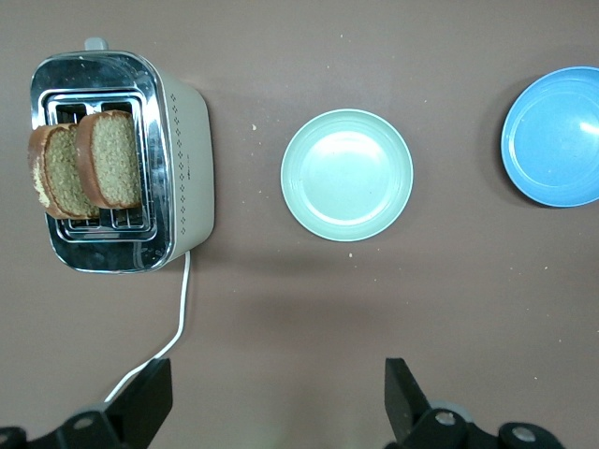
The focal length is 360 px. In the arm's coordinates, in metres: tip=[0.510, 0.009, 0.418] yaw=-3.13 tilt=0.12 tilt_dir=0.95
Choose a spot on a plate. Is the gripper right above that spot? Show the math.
Plate: pixel (346, 167)
Going straight down, the gripper lands at: (315, 218)
Error right in the image ≈ 0.049 m
Error up in the image ≈ 0.078 m
Image right, in the arm's axes = (cos(yaw), sin(yaw)) = (cos(-3.13), sin(-3.13)) = (-1.000, -0.012)
Image up, in the arm's axes = (-sin(yaw), cos(yaw)) = (0.012, -1.000)
Move = error right · image right + error up · image up = 0.049 · (-1.000, -0.012) + 0.078 · (0.012, -1.000) = (-0.048, -0.079) m
New position = tip + move = (0.510, 0.009) + (-0.048, -0.079) = (0.462, -0.070) m
Length of the move = √((-0.048)² + (-0.079)²) = 0.092 m
Lined up (within 0.02 m)? 0.092 ≥ 0.02, so no
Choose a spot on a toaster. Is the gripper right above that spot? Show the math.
Toaster: pixel (76, 84)
Going straight down, the gripper lands at: (315, 218)
Error right in the image ≈ -0.251 m
Error up in the image ≈ 0.179 m
Image right, in the arm's axes = (cos(yaw), sin(yaw)) = (cos(-3.13), sin(-3.13)) = (-1.000, -0.012)
Image up, in the arm's axes = (-sin(yaw), cos(yaw)) = (0.012, -1.000)
Move = error right · image right + error up · image up = -0.251 · (-1.000, -0.012) + 0.179 · (0.012, -1.000) = (0.253, -0.176) m
New position = tip + move = (0.510, 0.009) + (0.253, -0.176) = (0.763, -0.167) m
Length of the move = √(0.253² + (-0.176)²) = 0.308 m
Lined up (within 0.02 m)? 0.308 ≥ 0.02, so no
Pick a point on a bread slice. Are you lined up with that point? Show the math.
Bread slice: pixel (52, 154)
Going straight down, the gripper lands at: (315, 218)
Error right in the image ≈ -0.263 m
Error up in the image ≈ 0.104 m
Image right, in the arm's axes = (cos(yaw), sin(yaw)) = (cos(-3.13), sin(-3.13)) = (-1.000, -0.012)
Image up, in the arm's axes = (-sin(yaw), cos(yaw)) = (0.012, -1.000)
Move = error right · image right + error up · image up = -0.263 · (-1.000, -0.012) + 0.104 · (0.012, -1.000) = (0.264, -0.101) m
New position = tip + move = (0.510, 0.009) + (0.264, -0.101) = (0.774, -0.092) m
Length of the move = √(0.264² + (-0.101)²) = 0.283 m
Lined up (within 0.02 m)? 0.283 ≥ 0.02, so no
